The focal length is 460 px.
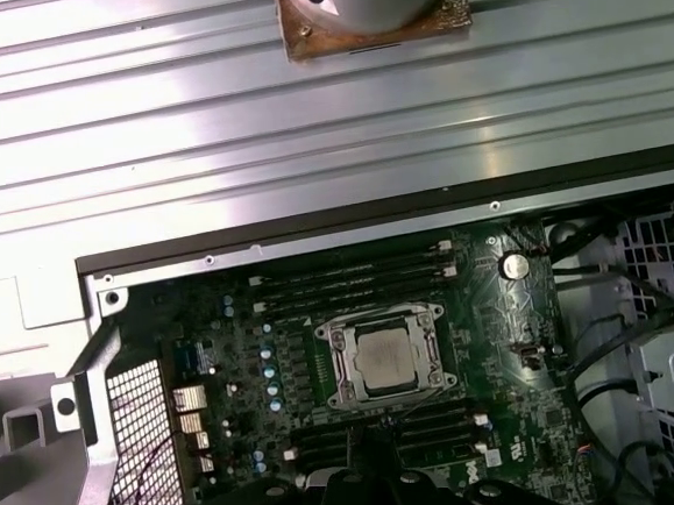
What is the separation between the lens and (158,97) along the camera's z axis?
409mm

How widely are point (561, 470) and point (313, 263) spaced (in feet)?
0.854

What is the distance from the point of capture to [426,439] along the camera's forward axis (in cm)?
36.1

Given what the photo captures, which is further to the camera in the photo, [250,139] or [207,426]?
[250,139]

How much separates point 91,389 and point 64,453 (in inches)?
7.77

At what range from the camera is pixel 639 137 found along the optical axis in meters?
0.391

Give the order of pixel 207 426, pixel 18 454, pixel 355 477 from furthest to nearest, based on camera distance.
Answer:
pixel 18 454 > pixel 207 426 > pixel 355 477

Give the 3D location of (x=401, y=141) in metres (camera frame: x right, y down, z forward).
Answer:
(0.055, -0.096, 0.401)

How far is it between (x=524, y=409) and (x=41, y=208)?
0.439 m

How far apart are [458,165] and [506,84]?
8.3 cm

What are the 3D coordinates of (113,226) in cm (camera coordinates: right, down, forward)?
(-19.2, -2.2, 39.8)

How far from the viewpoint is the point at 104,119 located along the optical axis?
0.409 meters

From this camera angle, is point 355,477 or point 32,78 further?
point 32,78

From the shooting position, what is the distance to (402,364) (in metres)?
0.361

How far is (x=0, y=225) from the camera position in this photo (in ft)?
1.304

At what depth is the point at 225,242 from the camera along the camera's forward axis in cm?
22.4

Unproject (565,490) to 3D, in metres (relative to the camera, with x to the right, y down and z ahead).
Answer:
(0.183, 0.191, 0.359)

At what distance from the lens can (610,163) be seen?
0.221 metres

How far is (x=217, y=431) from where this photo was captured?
0.366 m

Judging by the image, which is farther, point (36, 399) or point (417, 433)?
point (36, 399)

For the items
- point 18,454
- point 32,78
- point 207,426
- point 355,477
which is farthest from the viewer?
point 32,78

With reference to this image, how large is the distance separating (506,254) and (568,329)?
8.5cm

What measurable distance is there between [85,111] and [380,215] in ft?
1.067
